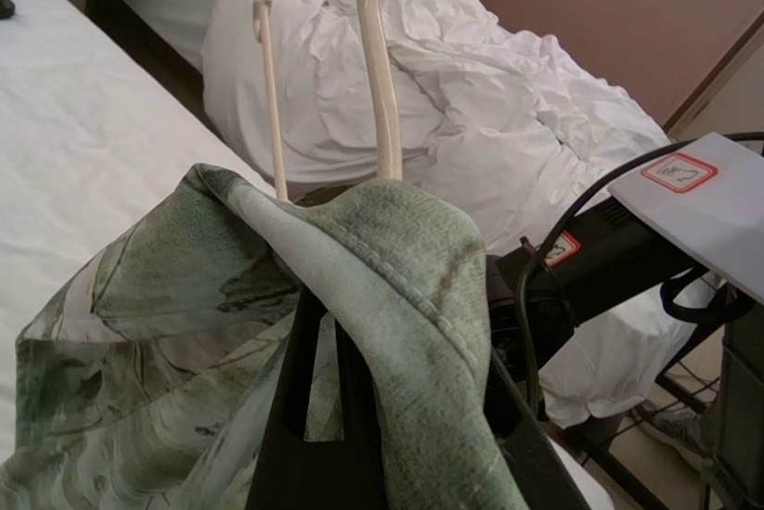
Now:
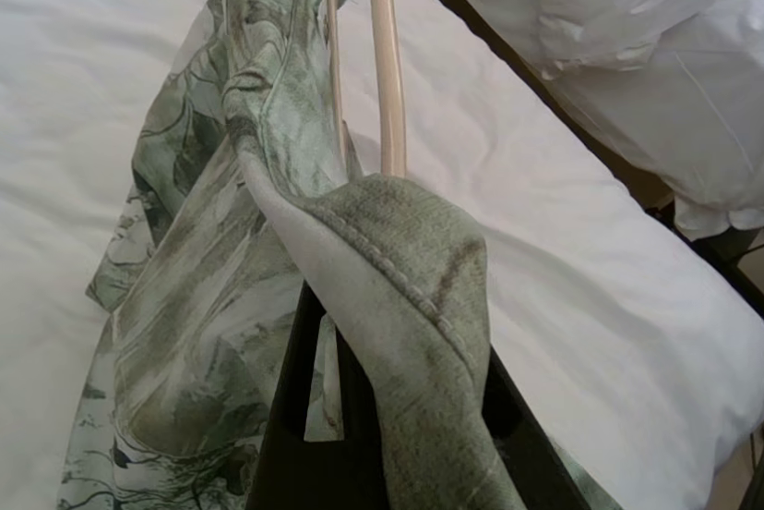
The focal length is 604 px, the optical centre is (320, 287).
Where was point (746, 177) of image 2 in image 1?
[591, 374]
